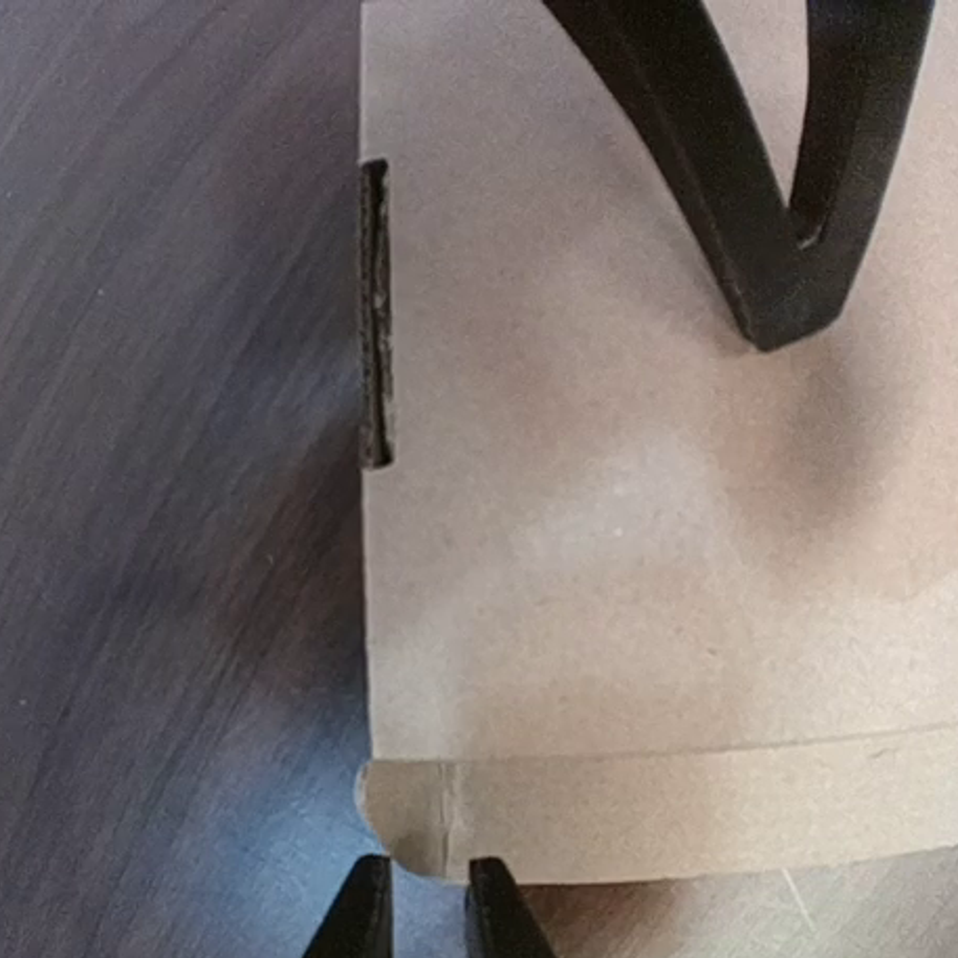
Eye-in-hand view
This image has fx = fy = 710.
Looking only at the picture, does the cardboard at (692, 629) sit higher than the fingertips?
Yes.
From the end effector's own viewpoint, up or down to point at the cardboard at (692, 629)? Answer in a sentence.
To aim directly at the cardboard, the end effector must shift, in its own camera frame, up.
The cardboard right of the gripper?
yes
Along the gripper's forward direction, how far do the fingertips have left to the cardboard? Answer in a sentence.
Measured along the approach axis, the fingertips are short of the cardboard by 21 mm.
